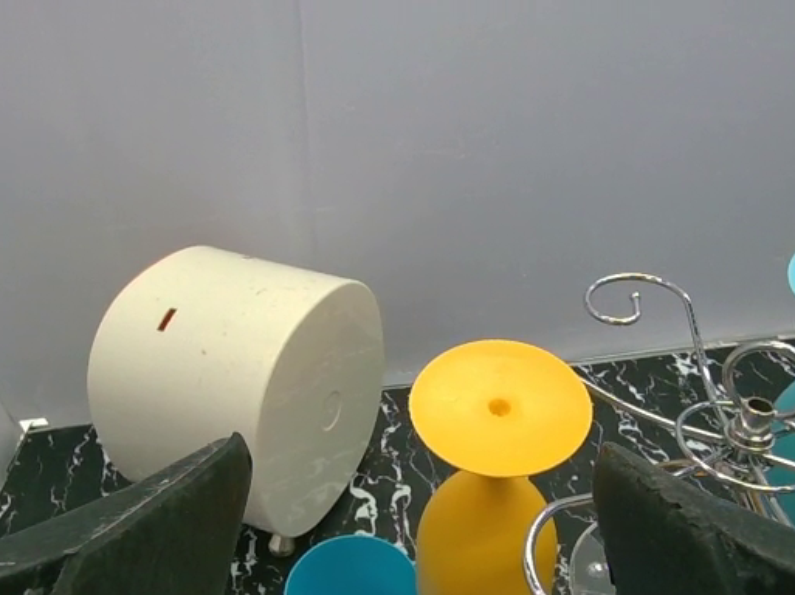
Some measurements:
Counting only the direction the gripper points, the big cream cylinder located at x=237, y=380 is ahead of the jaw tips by 20.5 cm.
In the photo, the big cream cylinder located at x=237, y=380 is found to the left of the gripper.
